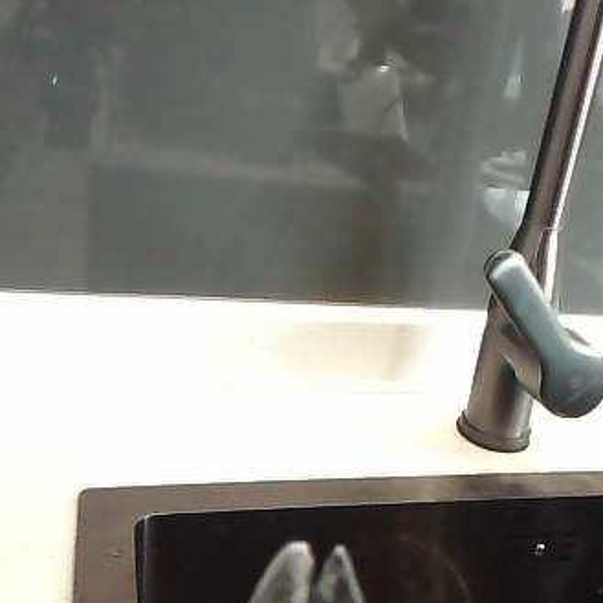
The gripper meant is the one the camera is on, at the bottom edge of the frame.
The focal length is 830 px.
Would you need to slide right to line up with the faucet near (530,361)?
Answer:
yes
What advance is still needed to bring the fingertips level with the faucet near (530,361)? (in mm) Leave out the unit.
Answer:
310
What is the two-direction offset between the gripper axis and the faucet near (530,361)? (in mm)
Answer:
right 80, then down 199
